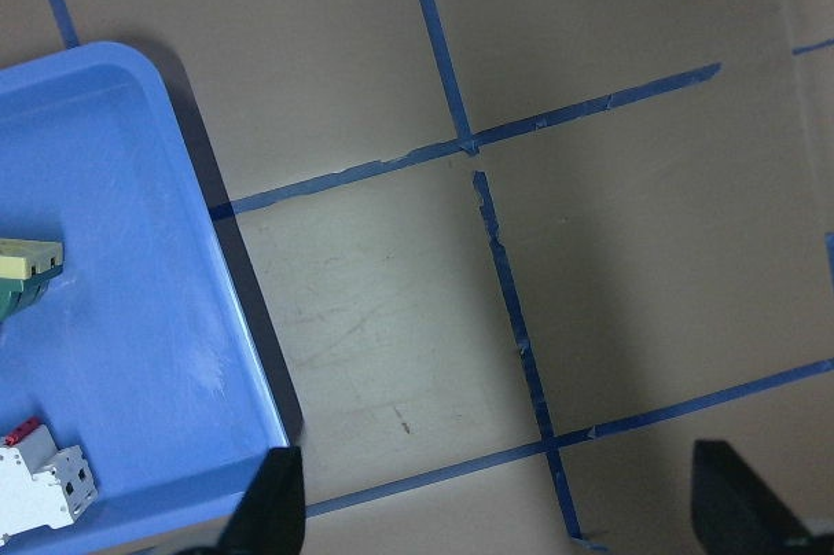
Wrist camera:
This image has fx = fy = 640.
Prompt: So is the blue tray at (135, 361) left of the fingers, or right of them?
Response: Left, that's it.

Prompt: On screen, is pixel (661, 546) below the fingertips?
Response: Yes.

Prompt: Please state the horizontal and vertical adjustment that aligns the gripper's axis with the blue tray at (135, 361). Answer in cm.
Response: Move 23.9 cm left and 7.3 cm down.

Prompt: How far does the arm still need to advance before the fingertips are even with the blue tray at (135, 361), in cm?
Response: Looks like 30.0 cm.

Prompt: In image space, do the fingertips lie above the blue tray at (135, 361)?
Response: No.

